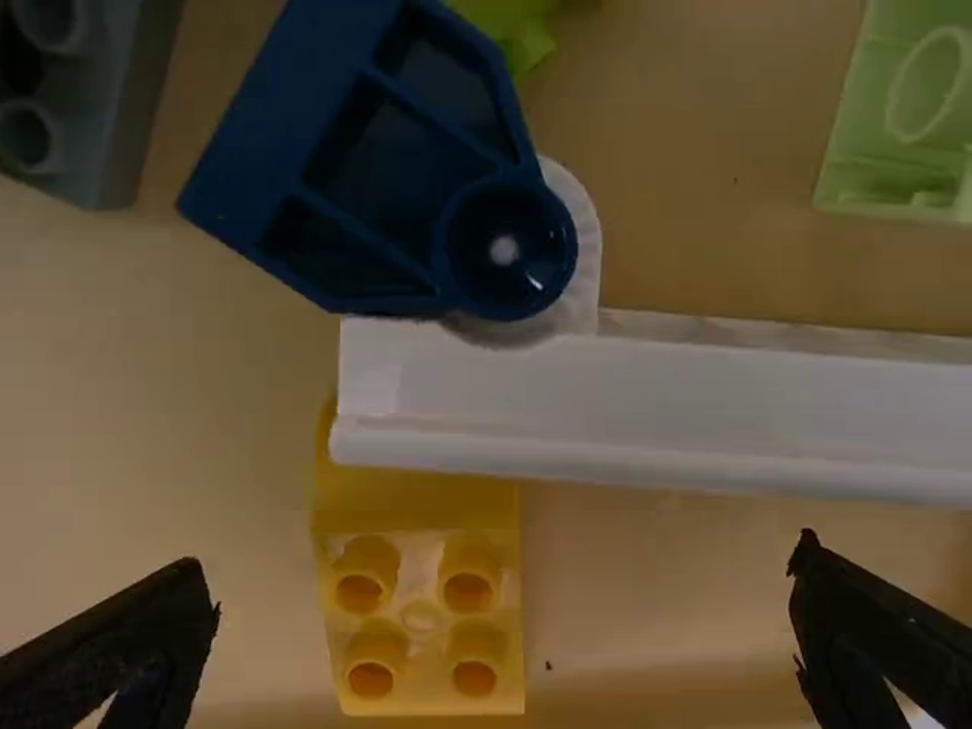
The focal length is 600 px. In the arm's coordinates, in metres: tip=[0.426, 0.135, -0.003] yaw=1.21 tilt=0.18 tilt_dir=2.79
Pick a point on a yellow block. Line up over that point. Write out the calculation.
Yellow block: pixel (422, 615)
Spot straight below the gripper: (502, 585)
Offset right in the picture ≈ -0.013 m
Offset up in the picture ≈ -0.006 m
Picture right, in the arm's axes = (cos(yaw), sin(yaw)) = (cos(1.21), sin(1.21)) = (0.353, 0.936)
Picture up, in the arm's axes = (-sin(yaw), cos(yaw)) = (-0.936, 0.353)
Move = offset right * picture right + offset up * picture up = -0.013 * (0.353, 0.936) + (-0.006) * (-0.936, 0.353) = (0.001, -0.014) m
Goal = tip + move = (0.426, 0.135) + (0.001, -0.014) = (0.427, 0.121) m
Length of the move = sqrt(0.001^2 + (-0.014)^2) = 0.014 m
Lined up before moving (within 0.02 m)? 0.014 < 0.02, so yes
